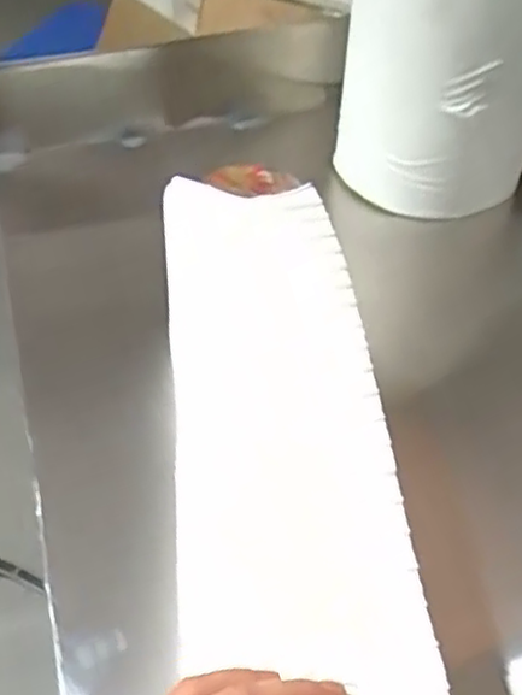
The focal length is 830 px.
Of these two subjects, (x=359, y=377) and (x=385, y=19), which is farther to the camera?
(x=385, y=19)

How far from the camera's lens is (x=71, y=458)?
1.247 metres

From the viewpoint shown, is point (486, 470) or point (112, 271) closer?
point (486, 470)

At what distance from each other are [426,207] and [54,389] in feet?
2.116

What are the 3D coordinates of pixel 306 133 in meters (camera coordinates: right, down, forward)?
(0.047, -0.225, 0.883)

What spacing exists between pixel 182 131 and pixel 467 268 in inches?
12.73

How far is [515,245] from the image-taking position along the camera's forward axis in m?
0.819

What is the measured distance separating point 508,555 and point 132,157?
56.2cm

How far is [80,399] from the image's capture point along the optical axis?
3.961ft

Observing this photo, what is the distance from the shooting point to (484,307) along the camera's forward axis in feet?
2.814

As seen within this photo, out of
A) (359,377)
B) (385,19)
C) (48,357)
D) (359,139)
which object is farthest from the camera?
(48,357)

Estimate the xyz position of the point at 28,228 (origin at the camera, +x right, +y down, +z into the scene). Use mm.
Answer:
(-266, -137, 935)

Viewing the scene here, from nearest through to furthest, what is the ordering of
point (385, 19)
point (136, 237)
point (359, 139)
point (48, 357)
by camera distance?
1. point (385, 19)
2. point (359, 139)
3. point (136, 237)
4. point (48, 357)

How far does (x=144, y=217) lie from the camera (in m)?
0.963

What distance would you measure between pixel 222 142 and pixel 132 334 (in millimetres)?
335

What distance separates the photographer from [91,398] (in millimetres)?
1203

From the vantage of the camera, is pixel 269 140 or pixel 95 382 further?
pixel 95 382

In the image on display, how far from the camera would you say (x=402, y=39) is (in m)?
0.696

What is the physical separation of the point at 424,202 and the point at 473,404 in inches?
8.80

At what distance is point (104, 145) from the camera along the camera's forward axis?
2.787 ft

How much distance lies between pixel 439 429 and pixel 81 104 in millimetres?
489

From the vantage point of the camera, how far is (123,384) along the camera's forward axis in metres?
1.193

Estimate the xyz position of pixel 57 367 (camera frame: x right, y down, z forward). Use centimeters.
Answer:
(-28.9, 2.9, 115.4)
